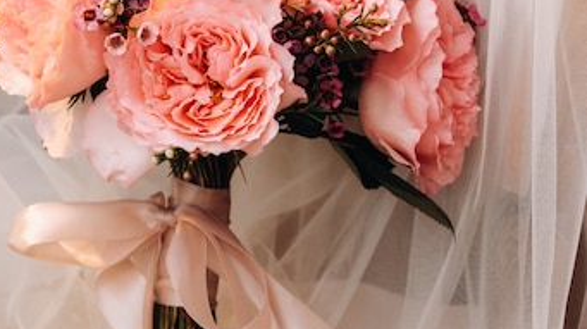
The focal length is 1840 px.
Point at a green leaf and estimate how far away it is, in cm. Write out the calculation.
Location: (386, 176)
Endpoints: (331, 142), (451, 228)
Size in the image = √((451 - 331)² + (228 - 142)²) = 148 px
Actual size ≈ 7.7 cm
Depth = focal length × actual size / size in the image = 1840 × 7.7 / 148 = 95.7 cm
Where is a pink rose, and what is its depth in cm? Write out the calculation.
Location: (198, 74)
Endpoints: (85, 145), (279, 19)
Size in the image = √((279 - 85)² + (145 - 19)²) = 231 px
Actual size ≈ 11.1 cm
Depth = focal length × actual size / size in the image = 1840 × 11.1 / 231 = 88.4 cm
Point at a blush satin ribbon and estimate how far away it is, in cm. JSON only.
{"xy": [260, 314], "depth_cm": 94.8}
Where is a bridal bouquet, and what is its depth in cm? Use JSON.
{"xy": [224, 59], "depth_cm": 87.6}
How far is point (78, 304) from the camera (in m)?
1.067
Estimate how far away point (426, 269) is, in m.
0.984
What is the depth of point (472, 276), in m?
0.962
